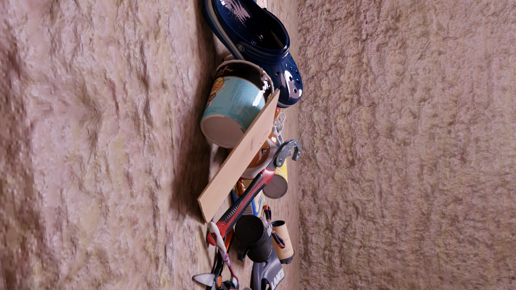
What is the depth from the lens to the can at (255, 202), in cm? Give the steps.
Opposite edges: (248, 179), (248, 214)
True span parallel to the image plane ≈ 7.8 cm
Span in pixels = 214 − 179 = 35 px
Focal length ≈ 370 px
Depth = focal length × true span / span in pixels = 370 × 7.8 / 35 = 82.5 cm
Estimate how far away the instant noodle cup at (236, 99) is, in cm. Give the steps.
Opposite edges: (255, 64), (207, 139)
True span parallel to the image plane ≈ 14.8 cm
Span in pixels = √((255 − 207)² + (139 − 64)²) = 89 px
Depth = focal length × true span / span in pixels = 370 × 14.8 / 89 = 61.5 cm
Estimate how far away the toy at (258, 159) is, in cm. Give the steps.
Opposite edges: (284, 113), (238, 197)
True span parallel to the image plane ≈ 20.0 cm
Span in pixels = √((284 − 238)² + (197 − 113)²) = 96 px
Depth = focal length × true span / span in pixels = 370 × 20.0 / 96 = 77.1 cm
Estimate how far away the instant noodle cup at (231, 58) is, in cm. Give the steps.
Opposite edges: (224, 56), (280, 108)
True span parallel to the image plane ≈ 15.7 cm
Span in pixels = √((280 − 224)² + (108 − 56)²) = 76 px
Depth = focal length × true span / span in pixels = 370 × 15.7 / 76 = 76.4 cm
